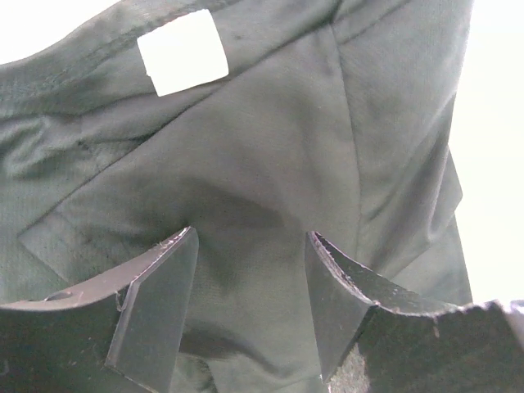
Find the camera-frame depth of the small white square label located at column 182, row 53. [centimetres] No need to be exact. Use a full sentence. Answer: In this image, the depth of the small white square label located at column 182, row 53 is roughly 13 cm.
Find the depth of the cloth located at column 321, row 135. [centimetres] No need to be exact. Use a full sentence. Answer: In this image, the depth of the cloth located at column 321, row 135 is roughly 15 cm.
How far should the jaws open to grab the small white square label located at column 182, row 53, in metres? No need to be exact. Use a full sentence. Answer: The small white square label located at column 182, row 53 is roughly 0.03 m across.
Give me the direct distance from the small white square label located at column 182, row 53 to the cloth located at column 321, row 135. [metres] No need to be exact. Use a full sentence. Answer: From the small white square label located at column 182, row 53 to the cloth located at column 321, row 135 it is 0.07 m.
